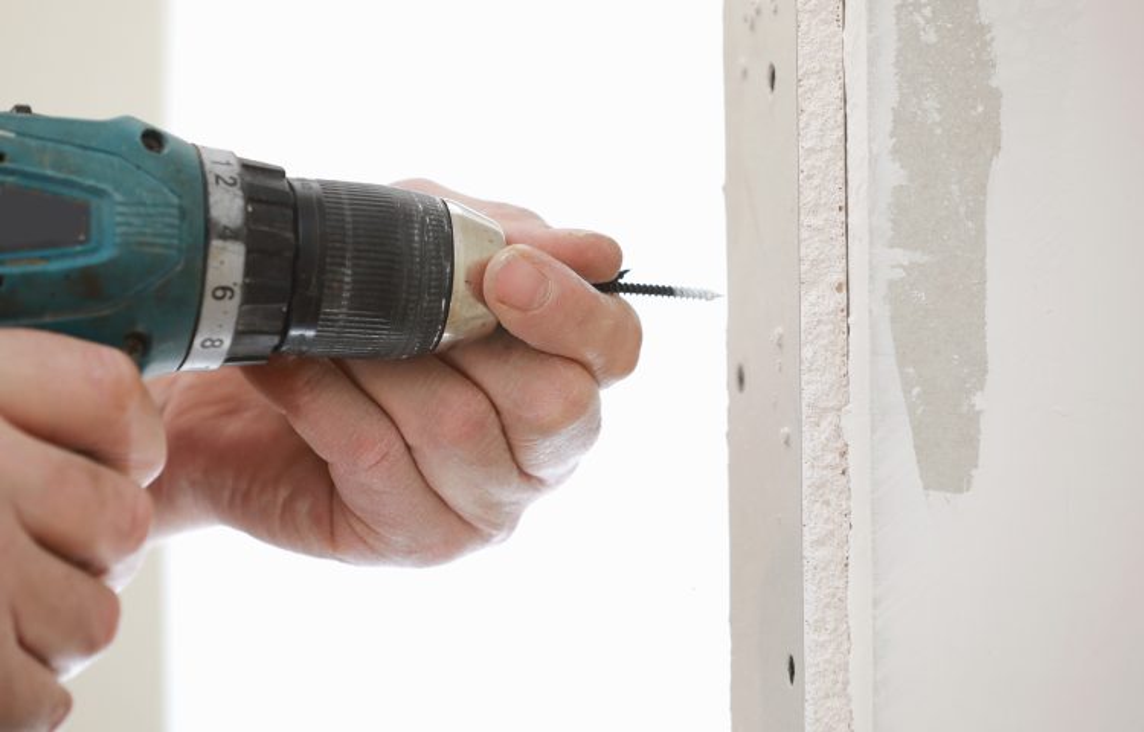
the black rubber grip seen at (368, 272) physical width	4 cm
